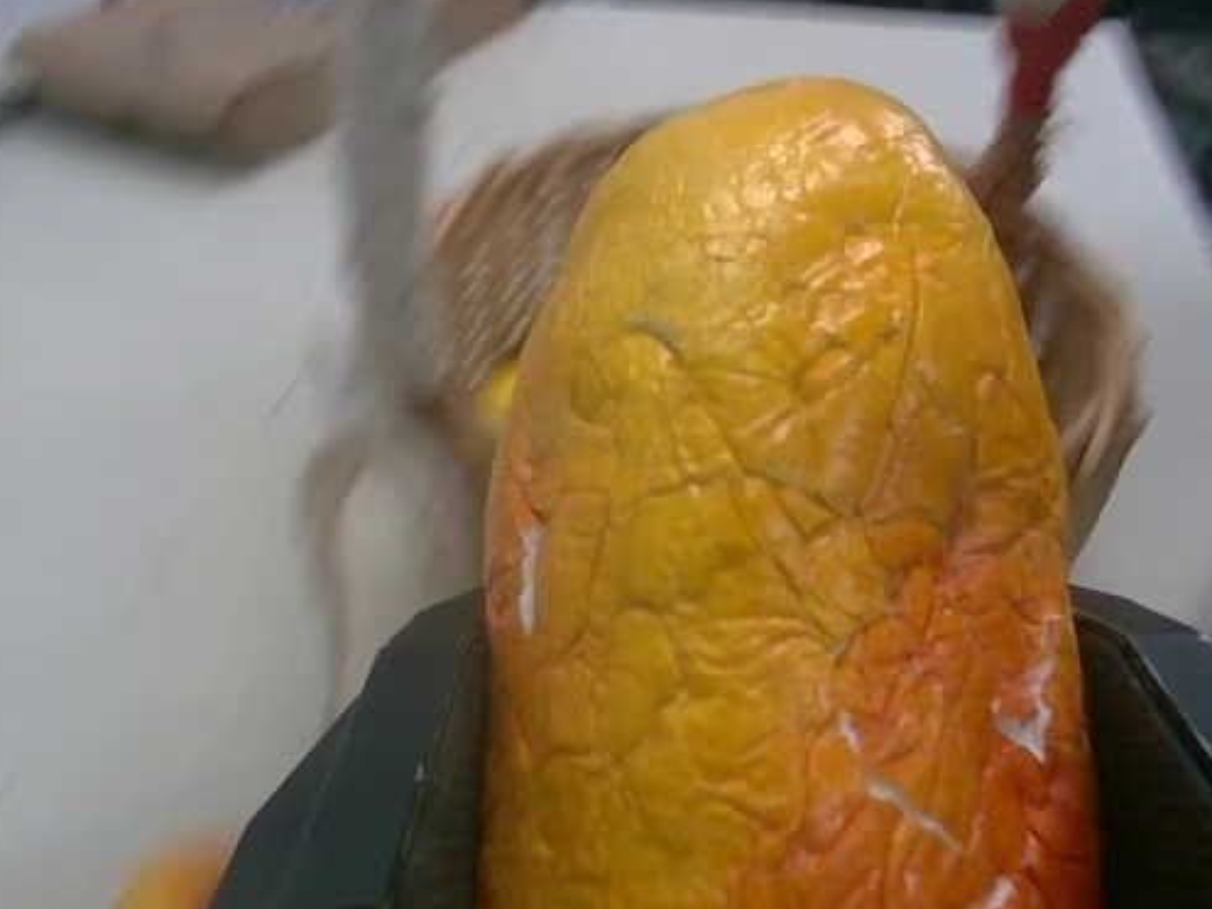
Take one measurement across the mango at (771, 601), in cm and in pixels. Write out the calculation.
Actual size ≈ 4.5 cm
Endpoints: (488, 601), (1068, 601)
Size in pixels = 1068 - 488 = 580 px
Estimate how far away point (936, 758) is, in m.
0.064
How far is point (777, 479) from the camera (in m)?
0.068
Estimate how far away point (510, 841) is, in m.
0.070
